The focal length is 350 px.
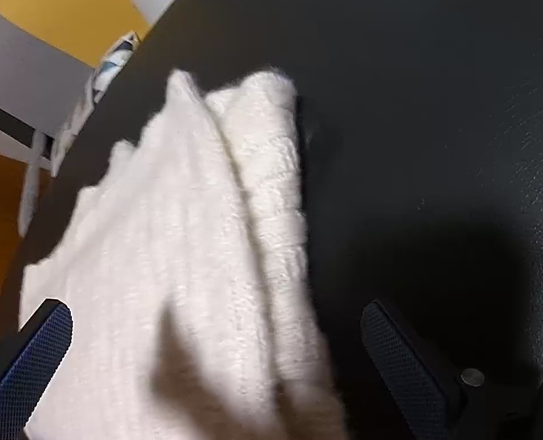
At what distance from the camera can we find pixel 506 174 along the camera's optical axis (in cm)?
11.3

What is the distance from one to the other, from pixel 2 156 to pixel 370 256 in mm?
1957

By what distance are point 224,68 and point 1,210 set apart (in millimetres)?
1630

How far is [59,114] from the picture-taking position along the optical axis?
40.44 inches

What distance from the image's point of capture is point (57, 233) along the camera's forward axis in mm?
500

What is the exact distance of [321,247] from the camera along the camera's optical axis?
0.166 metres

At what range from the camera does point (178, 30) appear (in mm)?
348

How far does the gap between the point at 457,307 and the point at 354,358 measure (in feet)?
0.161

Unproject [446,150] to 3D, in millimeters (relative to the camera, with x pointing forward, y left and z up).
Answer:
(133, -75, 28)

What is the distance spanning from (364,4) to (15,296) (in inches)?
38.04

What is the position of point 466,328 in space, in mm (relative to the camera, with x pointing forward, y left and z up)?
(112, -74, -41)

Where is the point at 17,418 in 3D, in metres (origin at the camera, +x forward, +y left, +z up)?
(0.061, 0.062, -0.053)

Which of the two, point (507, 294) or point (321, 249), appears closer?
point (507, 294)

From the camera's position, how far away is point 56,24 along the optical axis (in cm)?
77.8

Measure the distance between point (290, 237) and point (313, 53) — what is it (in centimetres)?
11.6

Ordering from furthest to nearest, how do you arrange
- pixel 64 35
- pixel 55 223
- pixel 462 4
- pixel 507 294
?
pixel 64 35, pixel 55 223, pixel 462 4, pixel 507 294

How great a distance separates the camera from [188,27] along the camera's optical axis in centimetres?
32.9

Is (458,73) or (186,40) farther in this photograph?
(186,40)

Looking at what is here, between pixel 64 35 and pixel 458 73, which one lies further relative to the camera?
pixel 64 35

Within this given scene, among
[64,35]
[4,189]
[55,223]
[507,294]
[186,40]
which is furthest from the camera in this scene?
[4,189]

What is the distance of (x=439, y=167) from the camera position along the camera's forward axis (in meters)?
0.134

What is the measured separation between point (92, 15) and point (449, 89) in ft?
3.369

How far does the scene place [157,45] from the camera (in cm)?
37.8
